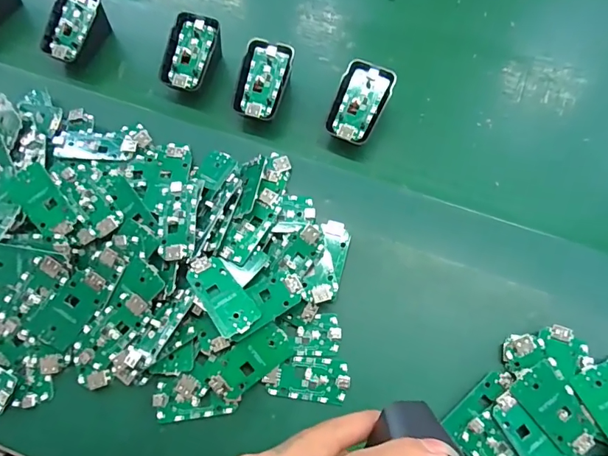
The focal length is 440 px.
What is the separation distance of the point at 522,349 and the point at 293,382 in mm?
169

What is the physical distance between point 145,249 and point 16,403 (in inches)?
5.74

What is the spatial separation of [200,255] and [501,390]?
0.243 metres

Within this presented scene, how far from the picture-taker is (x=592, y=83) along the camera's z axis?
1.410 ft

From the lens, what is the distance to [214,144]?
40.5 cm

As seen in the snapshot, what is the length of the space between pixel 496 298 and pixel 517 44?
269 mm

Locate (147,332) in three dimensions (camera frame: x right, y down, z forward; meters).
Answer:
(-0.117, 0.079, 0.330)

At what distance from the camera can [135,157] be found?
38.4cm

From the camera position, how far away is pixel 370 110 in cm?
39.1

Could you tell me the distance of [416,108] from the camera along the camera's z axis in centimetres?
42.2

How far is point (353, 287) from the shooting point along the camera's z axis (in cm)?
34.8

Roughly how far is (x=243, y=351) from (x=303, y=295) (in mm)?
60

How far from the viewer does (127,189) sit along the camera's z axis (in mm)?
363

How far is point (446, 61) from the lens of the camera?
0.446 metres

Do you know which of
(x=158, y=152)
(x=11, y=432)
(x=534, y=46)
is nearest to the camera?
(x=11, y=432)

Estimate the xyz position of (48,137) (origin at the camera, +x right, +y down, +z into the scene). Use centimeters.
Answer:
(-21.4, -7.5, 38.1)

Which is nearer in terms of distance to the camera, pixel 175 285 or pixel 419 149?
pixel 175 285

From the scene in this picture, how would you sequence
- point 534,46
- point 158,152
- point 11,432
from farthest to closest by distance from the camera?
point 534,46 → point 158,152 → point 11,432

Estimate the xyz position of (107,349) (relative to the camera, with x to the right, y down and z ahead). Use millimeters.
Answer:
(-147, 92, 331)

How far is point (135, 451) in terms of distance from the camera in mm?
309

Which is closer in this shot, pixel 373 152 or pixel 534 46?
pixel 373 152

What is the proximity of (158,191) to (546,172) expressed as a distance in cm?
33.5

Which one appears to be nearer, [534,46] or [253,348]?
[253,348]
